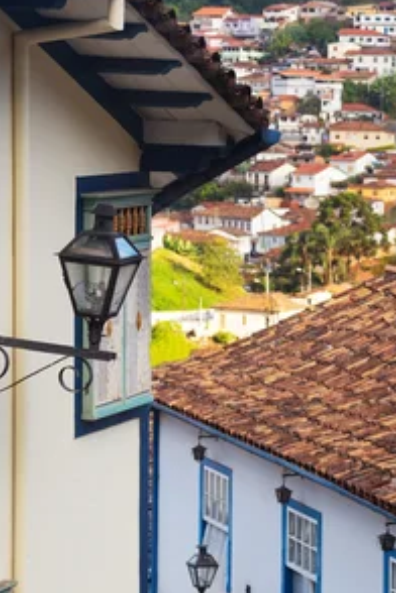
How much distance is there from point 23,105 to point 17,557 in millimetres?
1934

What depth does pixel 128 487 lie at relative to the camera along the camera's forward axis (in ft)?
30.4

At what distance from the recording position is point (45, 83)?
8.31 m

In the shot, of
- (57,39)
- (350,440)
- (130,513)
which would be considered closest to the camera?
(57,39)

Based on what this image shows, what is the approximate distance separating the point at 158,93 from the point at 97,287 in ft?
6.99

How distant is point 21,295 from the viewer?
8018 mm

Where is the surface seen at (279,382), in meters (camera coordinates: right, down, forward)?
(0.72, 0.75, 16.53)

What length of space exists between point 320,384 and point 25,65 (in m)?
8.42

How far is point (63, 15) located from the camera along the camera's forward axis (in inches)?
306

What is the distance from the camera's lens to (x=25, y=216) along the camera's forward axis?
803 centimetres

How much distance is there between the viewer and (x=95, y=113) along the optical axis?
29.0 ft

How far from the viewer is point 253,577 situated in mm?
16117

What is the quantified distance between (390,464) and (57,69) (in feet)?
19.2

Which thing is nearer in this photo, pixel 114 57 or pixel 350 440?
pixel 114 57

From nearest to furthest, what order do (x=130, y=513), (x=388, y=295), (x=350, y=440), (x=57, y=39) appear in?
(x=57, y=39), (x=130, y=513), (x=350, y=440), (x=388, y=295)

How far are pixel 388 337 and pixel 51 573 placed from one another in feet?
27.8

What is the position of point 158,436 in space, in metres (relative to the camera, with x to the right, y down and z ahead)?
(-0.38, 1.34, 17.98)

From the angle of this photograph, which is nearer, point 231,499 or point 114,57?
point 114,57

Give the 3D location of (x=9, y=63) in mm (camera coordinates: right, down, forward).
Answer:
(-789, -974, 7968)

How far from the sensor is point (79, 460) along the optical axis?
8.72m

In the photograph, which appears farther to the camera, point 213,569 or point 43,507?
point 213,569

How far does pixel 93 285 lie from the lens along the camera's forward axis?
7040mm

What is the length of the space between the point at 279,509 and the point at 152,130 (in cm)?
677
